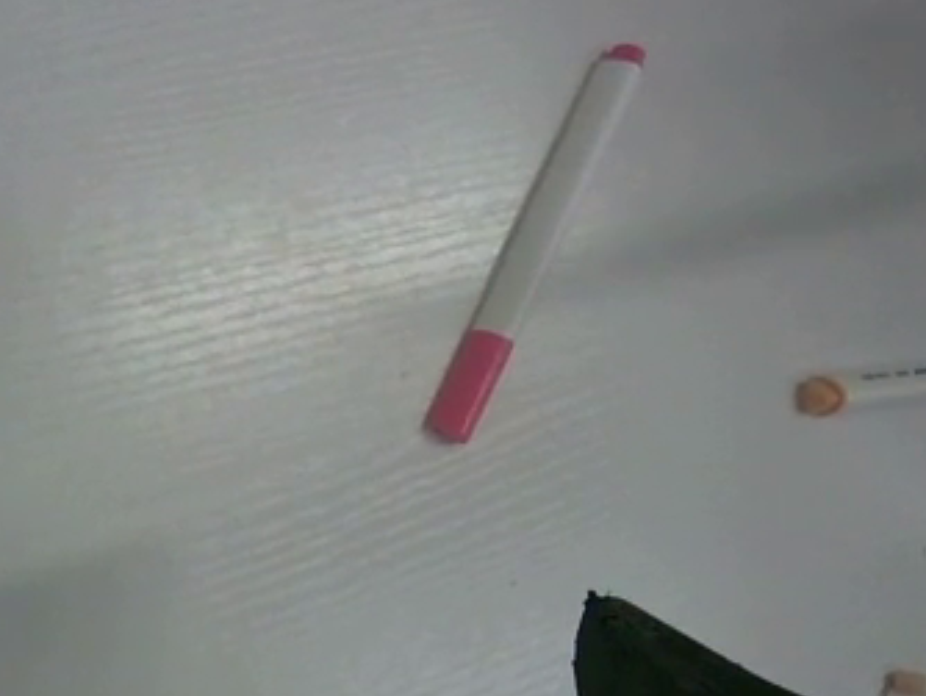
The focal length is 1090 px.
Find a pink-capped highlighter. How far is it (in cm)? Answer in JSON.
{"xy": [600, 109], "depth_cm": 30.5}
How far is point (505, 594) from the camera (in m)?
0.315
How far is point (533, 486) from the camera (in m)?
0.314
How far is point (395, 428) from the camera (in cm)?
29.9
